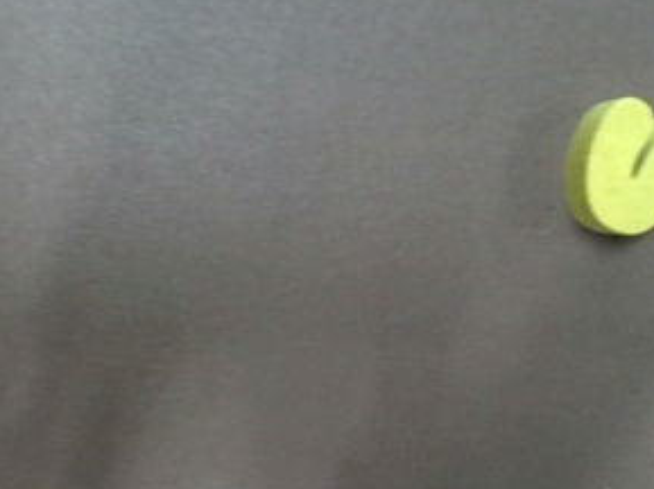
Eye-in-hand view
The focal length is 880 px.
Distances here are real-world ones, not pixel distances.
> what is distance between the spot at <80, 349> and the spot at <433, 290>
Roughly 2.2 in.
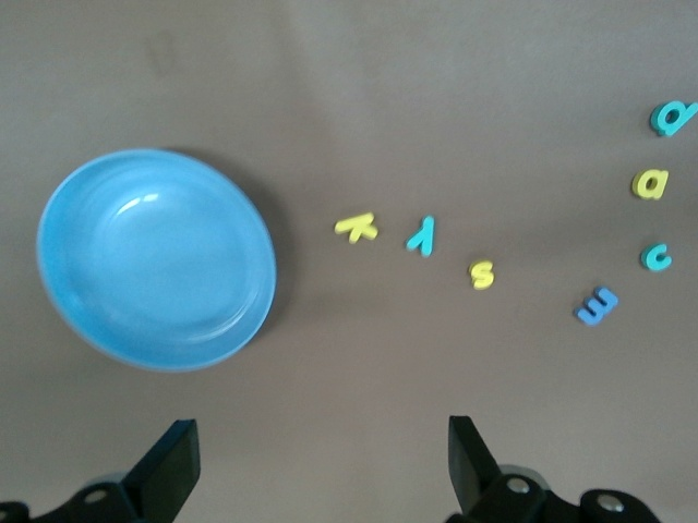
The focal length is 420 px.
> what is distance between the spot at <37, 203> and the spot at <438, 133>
Roughly 13.7 in.
